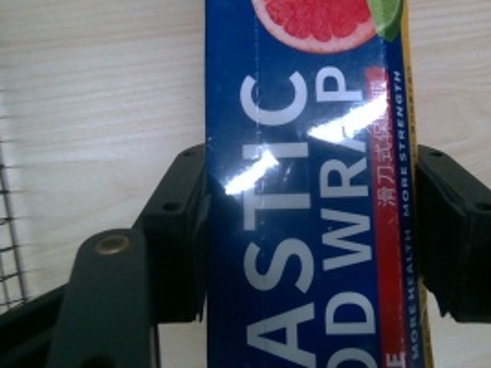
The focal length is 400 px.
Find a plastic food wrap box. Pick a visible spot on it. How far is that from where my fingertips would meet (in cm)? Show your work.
Where the fingertips would meet: pixel (305, 171), depth: about 11.2 cm
Plastic food wrap box: pixel (306, 167), depth: about 8.0 cm
Ahead = object depth - fingertip depth = 8.0 - 11.2 = -3.2 cm
Right of the fingertips: about -0.3 cm
Down from the fingertips: about -0.3 cm
Distance = sqrt(ahead^2 + right^2 + down^2) = sqrt((-3.2)^2 + (-0.3)^2 + (-0.3)^2) = 3.2 cm
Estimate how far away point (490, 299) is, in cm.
7.1
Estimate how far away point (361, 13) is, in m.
0.08
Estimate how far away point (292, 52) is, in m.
0.08
